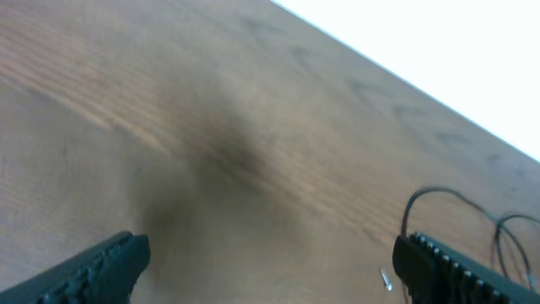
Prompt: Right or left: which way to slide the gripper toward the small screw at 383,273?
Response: Right

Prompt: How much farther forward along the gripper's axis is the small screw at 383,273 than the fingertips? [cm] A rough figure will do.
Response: 15 cm

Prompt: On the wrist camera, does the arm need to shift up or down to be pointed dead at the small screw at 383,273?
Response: Down

